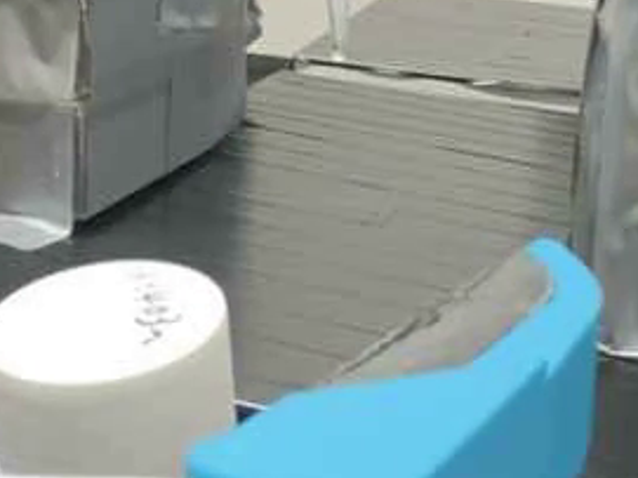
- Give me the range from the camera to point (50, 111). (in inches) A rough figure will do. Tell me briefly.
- 12 inches, roughly.
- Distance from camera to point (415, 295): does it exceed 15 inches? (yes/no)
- No.
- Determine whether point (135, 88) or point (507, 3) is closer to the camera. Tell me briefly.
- Point (135, 88), by the look of it.
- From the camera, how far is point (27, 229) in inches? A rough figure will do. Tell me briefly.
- Depth: 12 inches.
